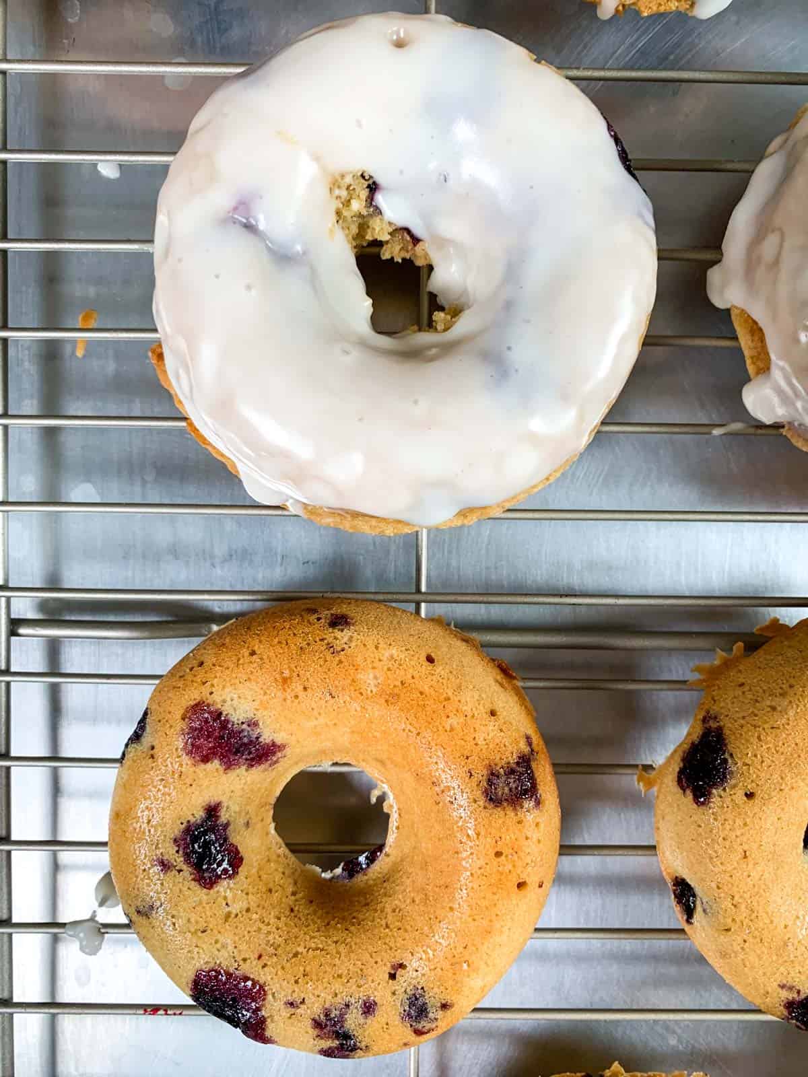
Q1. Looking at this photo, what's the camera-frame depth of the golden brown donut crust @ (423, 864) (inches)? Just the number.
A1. 9.5

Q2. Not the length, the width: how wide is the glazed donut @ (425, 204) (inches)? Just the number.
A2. 3.1

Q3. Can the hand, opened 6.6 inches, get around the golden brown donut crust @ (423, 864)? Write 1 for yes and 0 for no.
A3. 1

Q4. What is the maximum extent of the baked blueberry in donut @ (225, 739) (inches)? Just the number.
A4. 0.6

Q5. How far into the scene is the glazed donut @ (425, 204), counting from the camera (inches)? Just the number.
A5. 8.9

